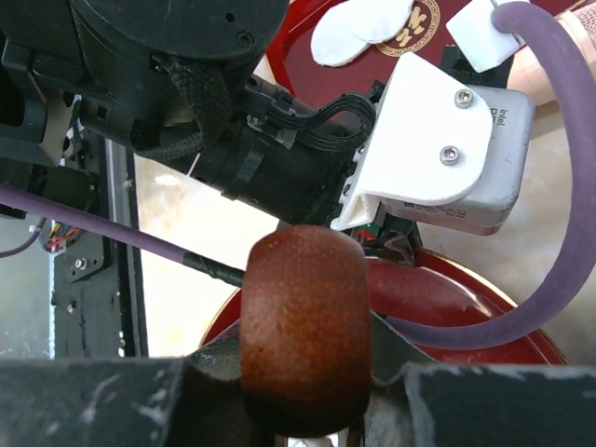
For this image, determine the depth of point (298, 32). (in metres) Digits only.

0.384

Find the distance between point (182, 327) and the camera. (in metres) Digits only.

0.393

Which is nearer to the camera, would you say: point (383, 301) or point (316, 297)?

point (316, 297)

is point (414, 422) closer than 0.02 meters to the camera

Nope.

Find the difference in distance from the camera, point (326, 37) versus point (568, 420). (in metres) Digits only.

0.330

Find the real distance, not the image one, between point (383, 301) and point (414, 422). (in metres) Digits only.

0.258

